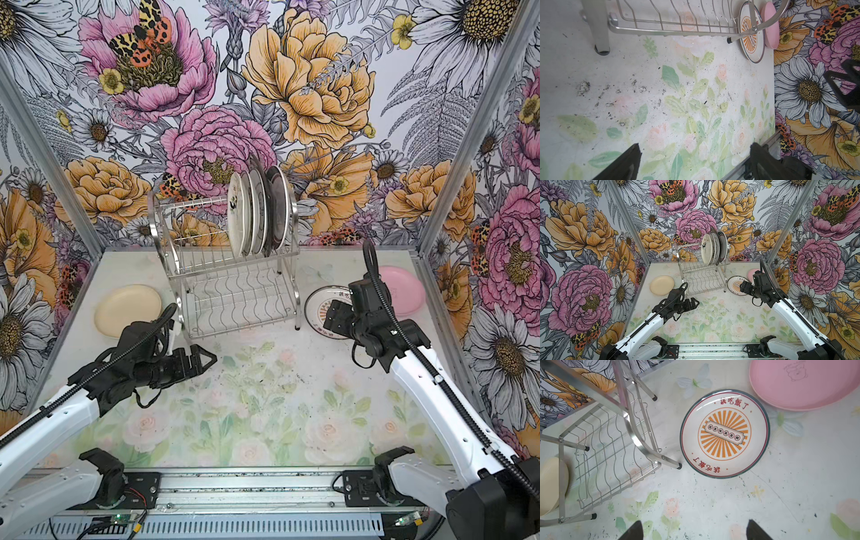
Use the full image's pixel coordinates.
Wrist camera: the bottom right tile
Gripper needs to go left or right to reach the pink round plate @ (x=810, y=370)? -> Right.
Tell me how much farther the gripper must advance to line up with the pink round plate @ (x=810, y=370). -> Approx. 258 millimeters.
